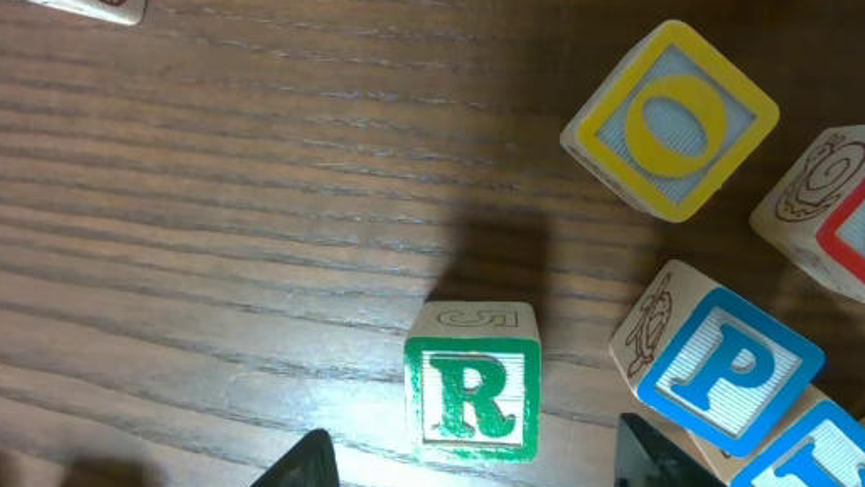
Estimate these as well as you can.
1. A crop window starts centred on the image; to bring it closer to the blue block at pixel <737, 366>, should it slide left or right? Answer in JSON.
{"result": "right"}
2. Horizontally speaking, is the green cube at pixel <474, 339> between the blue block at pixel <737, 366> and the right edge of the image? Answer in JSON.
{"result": "no"}
